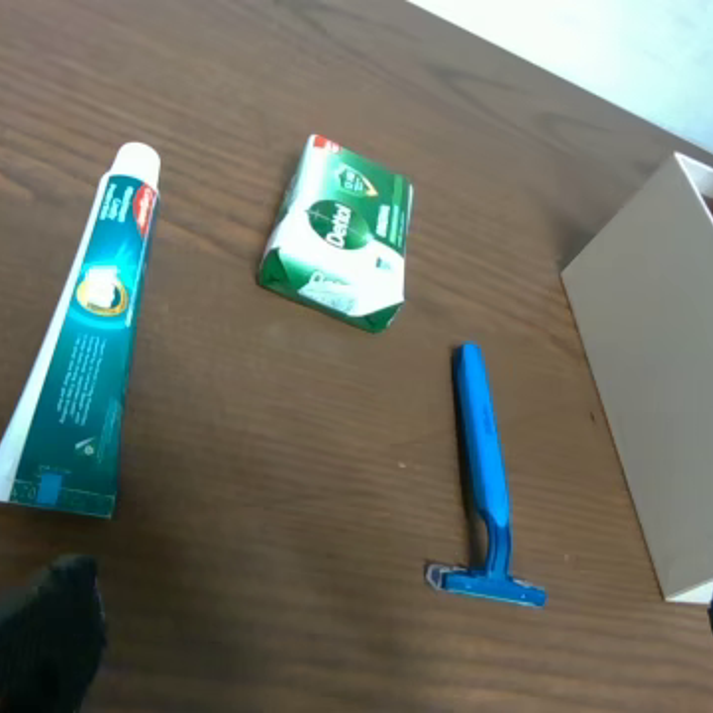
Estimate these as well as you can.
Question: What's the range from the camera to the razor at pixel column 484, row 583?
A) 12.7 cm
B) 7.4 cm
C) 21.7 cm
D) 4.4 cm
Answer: C

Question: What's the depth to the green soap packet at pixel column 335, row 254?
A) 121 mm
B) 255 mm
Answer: B

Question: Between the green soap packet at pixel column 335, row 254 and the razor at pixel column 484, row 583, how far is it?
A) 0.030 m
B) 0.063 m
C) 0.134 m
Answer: C

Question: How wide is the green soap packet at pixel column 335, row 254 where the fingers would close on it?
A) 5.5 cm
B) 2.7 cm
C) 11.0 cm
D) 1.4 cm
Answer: A

